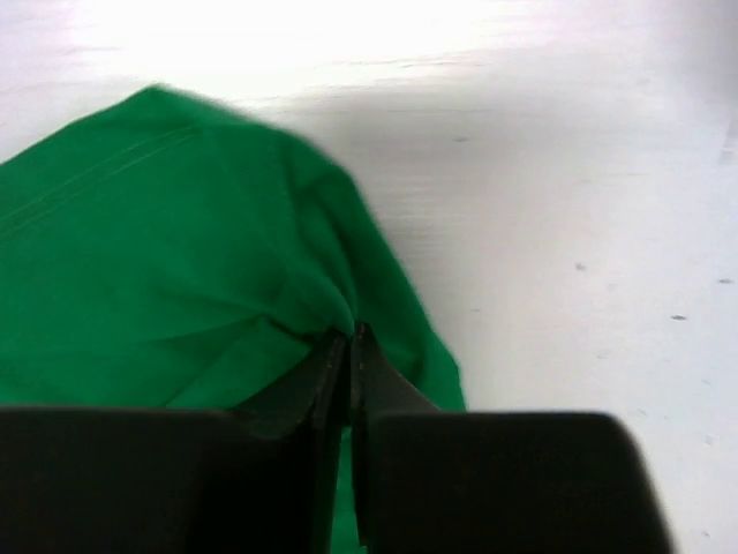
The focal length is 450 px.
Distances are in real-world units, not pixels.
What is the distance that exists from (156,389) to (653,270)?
0.196 m

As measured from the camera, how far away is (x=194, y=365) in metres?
0.166

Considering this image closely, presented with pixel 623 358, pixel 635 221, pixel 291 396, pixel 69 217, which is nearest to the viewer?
pixel 291 396

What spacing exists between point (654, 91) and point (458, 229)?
0.258 ft

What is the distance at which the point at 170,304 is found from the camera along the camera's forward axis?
0.157m

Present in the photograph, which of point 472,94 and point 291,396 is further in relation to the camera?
point 472,94

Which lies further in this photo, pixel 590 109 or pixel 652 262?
pixel 652 262

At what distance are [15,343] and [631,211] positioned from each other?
0.226 meters

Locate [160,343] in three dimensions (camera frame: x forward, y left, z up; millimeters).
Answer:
(161, 75, -21)

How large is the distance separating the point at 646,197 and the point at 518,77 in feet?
0.218

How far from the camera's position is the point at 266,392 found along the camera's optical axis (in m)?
0.088

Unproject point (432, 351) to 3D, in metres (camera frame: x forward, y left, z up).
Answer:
(0.175, -0.025, -0.026)

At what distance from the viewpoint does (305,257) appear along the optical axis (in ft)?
0.502

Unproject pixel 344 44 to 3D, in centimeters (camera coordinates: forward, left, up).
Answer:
(13.7, 0.8, 7.3)

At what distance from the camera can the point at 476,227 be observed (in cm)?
16.3

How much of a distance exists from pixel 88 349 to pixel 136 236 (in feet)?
0.155

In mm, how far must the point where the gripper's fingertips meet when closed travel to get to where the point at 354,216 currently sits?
40

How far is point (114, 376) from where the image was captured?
0.542 feet

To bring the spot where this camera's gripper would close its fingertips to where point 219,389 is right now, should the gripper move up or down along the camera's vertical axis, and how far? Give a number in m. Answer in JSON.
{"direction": "down", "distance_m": 0.023}

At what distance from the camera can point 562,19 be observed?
139 mm

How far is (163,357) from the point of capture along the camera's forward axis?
16.4 cm

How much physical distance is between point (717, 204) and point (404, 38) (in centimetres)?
13.1

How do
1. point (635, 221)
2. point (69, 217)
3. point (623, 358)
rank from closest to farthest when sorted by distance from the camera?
point (69, 217), point (635, 221), point (623, 358)

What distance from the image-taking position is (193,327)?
0.161 metres

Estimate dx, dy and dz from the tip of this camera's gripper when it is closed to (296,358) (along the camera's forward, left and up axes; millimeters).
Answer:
(16, 20, -11)

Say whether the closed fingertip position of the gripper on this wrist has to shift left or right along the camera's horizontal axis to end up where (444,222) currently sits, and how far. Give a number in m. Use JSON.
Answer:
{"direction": "right", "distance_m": 0.033}

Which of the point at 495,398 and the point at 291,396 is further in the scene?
the point at 495,398
